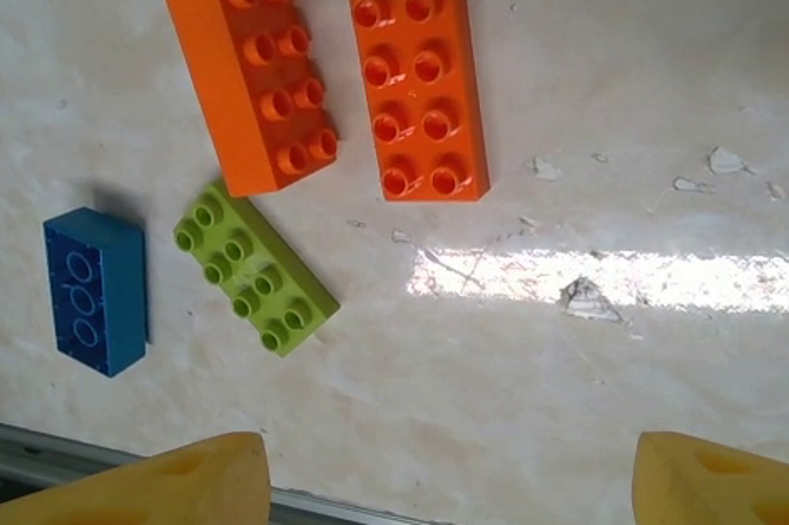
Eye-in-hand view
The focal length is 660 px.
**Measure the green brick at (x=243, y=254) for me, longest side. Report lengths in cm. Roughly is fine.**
around 6 centimetres

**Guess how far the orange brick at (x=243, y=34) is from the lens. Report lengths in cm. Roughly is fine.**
around 18 centimetres

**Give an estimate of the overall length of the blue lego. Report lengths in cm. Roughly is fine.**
around 7 centimetres

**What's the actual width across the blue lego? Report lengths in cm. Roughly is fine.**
around 4 centimetres

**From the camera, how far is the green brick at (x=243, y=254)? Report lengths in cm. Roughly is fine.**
around 23 centimetres

